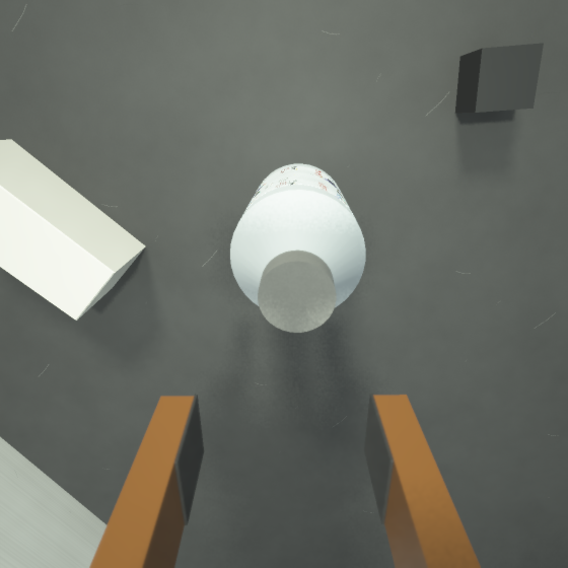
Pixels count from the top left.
**How much farther forward along the approach axis is the bottle than the fingertips, in centimetres?**
8.1 centimeters

**what correction lines the end effector up with the bottle? horizontal and vertical
Report lengths in centimetres.**
0.6 centimeters right, 2.2 centimeters up

**Is the cube located at (498,78) beyond where the jaws end up after a 30 centimeters advance along their pointing direction?**
no

**fingertips—the block located at (57,235) distance, in centimetres?**
21.2 centimeters

**Give the lateral move that would center the gripper on the cube located at (498,78). Report lengths in centimetres.**
12.2 centimeters right

**Tell me how far the end effector's fingertips are from the spot at (378,43). Report lengths in centimetres.**
24.4 centimeters

